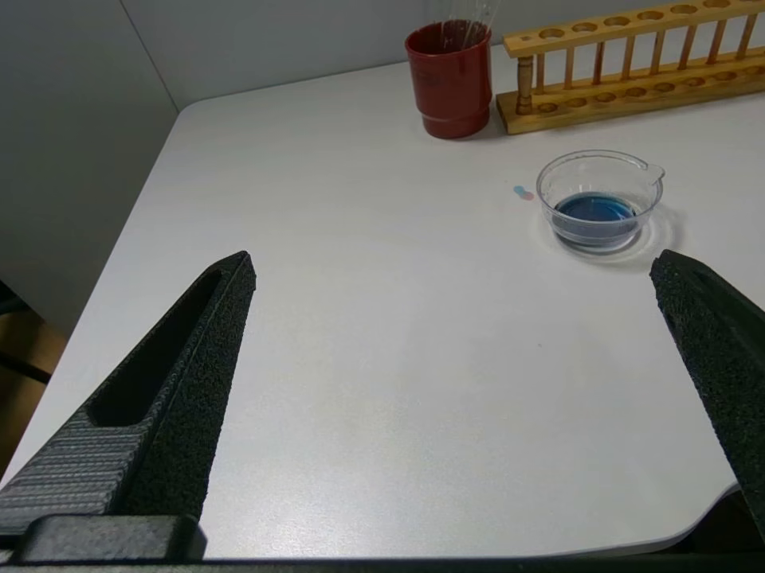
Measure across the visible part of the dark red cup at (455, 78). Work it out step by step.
Physical span ≈ 7.2 cm
Endpoints: (413, 85), (489, 74)
Apparent span = √((489 - 413)² + (85 - 74)²) = 77 px
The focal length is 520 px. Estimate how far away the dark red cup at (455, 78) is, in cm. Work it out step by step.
Distance = focal length × physical span / apparent span = 520 × 7.2 / 77 = 48.6 cm
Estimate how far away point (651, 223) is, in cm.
39.2
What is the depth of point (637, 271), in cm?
36.2
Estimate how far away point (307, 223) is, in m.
0.463
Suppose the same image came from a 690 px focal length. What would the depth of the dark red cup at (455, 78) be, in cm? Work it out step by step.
Distance = focal length × physical span / apparent span = 690 × 7.2 / 77 = 64.5 cm
